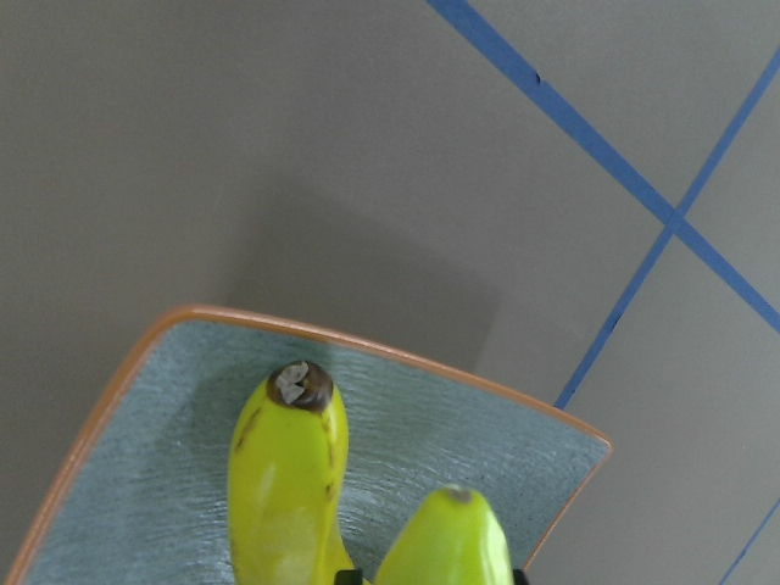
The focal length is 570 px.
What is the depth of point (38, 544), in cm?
15.9
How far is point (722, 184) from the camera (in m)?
0.327
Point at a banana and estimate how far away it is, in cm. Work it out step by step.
Pixel: (288, 447)
Edges: (228, 476), (344, 471)
Apparent span = √((344 - 228)² + (476 - 471)²) = 116 px
True span ≈ 3.3 cm
Depth = focal length × true span / apparent span = 570 × 3.3 / 116 = 16.2 cm
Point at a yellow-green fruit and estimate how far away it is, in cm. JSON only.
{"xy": [451, 542], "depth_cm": 13.9}
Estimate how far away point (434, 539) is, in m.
0.142
